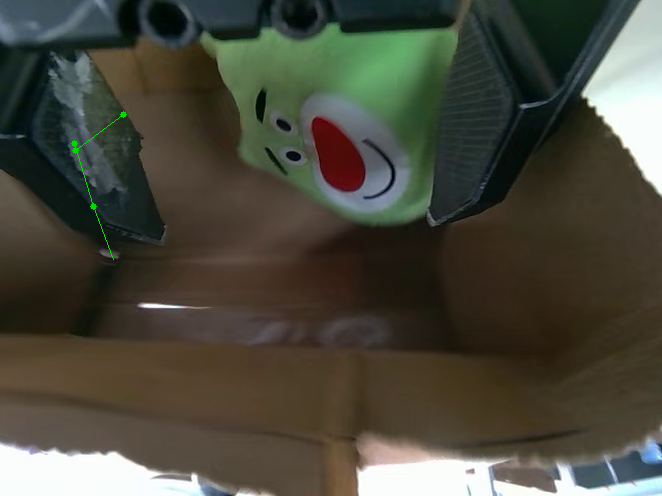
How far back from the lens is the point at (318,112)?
11.4 cm or so.
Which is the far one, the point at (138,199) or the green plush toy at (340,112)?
The green plush toy at (340,112) is the more distant one.
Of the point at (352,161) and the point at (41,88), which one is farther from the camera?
It would be the point at (352,161).
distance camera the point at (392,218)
The point at (392,218) sits about 14.1 cm away.
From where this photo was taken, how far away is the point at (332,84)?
The depth is 10.7 cm.
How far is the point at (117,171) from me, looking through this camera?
The depth is 8.1 cm.
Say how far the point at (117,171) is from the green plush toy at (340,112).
I'd say 5.9 cm.
